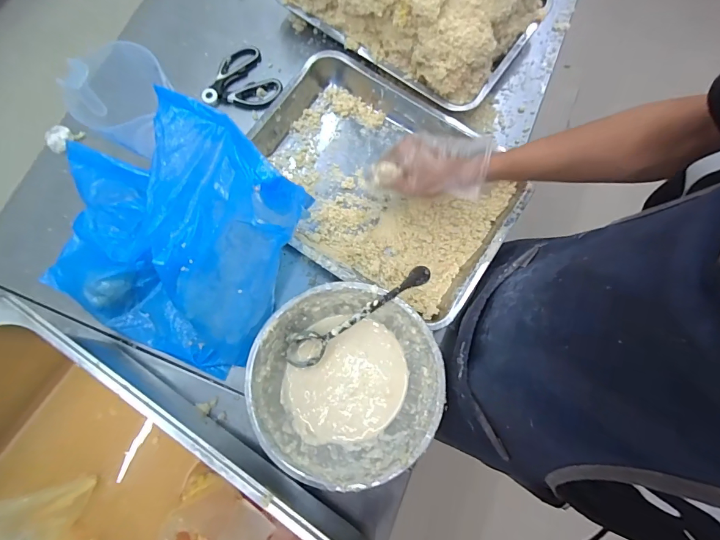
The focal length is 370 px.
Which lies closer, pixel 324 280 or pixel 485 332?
pixel 485 332

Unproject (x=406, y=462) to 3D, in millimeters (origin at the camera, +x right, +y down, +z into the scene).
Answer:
(52, 216, 413)

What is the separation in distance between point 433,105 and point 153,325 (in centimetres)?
51.2

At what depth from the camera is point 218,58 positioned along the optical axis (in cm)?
61.1

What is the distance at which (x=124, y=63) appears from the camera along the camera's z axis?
0.48 m

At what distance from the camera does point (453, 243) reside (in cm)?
52.5

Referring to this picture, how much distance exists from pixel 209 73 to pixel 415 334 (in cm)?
53.9

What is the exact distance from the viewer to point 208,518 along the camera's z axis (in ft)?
1.14

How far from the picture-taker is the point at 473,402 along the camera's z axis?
15.22 inches

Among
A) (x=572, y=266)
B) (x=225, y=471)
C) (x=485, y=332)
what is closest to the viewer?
(x=572, y=266)

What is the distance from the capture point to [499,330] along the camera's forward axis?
1.198ft

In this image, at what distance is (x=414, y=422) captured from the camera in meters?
0.45

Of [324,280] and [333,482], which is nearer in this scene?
[333,482]

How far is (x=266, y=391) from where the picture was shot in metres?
0.45

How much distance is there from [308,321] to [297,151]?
0.26m

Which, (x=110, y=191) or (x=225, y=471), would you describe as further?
(x=110, y=191)

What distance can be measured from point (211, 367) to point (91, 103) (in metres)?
0.41

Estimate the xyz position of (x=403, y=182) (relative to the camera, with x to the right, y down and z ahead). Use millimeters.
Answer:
(56, -111, 468)

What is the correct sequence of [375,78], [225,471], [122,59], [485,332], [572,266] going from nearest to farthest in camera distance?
1. [572,266]
2. [225,471]
3. [485,332]
4. [122,59]
5. [375,78]

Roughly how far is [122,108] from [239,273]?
0.32m

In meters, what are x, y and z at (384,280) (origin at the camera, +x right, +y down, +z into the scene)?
(0.035, 0.015, 0.525)

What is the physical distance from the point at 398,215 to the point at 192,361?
352 mm

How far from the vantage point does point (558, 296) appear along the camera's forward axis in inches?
11.17
